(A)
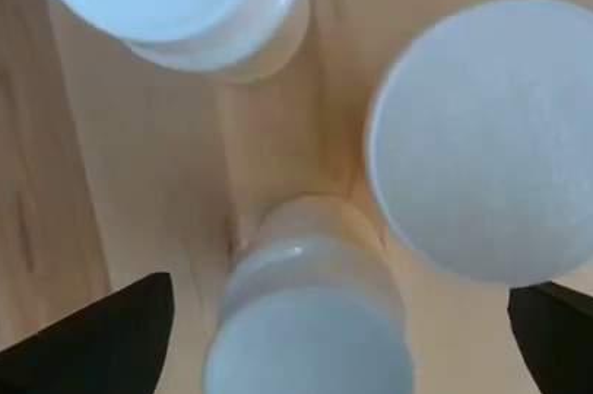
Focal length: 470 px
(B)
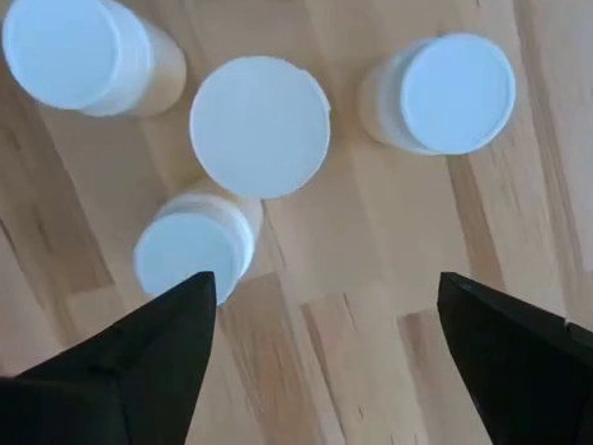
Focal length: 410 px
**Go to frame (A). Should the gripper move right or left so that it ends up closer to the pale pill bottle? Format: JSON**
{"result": "left"}

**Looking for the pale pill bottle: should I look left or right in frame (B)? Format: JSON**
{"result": "left"}

